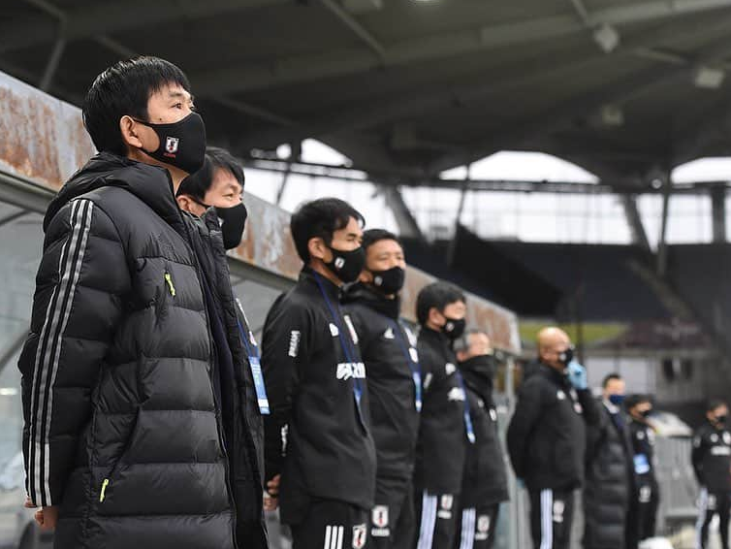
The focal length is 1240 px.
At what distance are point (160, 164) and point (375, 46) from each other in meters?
21.3

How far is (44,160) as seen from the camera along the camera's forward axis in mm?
4300

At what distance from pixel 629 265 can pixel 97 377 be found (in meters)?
38.8

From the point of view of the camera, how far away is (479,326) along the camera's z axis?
409 inches

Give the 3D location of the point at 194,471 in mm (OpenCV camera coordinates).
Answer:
(-392, 453, 2864)

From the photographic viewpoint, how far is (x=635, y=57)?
27501 millimetres

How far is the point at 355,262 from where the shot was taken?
4.93 m

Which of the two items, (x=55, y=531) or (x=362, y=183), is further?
(x=362, y=183)

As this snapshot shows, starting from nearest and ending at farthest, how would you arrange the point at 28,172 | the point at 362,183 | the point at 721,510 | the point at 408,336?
the point at 28,172 → the point at 408,336 → the point at 721,510 → the point at 362,183

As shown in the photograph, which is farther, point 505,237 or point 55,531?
point 505,237

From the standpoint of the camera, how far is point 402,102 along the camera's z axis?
28638mm

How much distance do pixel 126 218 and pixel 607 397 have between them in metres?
9.87

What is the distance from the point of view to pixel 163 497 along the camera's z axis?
281cm

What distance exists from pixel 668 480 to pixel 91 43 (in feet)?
43.3

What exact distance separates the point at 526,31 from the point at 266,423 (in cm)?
1958

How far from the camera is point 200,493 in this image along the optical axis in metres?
2.87

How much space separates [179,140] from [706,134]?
107ft

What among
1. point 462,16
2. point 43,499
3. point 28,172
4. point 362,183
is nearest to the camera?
point 43,499

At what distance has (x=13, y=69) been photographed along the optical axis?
2279cm

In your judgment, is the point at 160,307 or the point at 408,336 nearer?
the point at 160,307

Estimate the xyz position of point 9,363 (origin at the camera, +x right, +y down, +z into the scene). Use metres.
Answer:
(-1.74, 0.43, 6.13)

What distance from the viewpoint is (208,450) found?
2.93 m

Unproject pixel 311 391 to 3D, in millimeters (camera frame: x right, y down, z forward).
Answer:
(-197, 427, 4556)
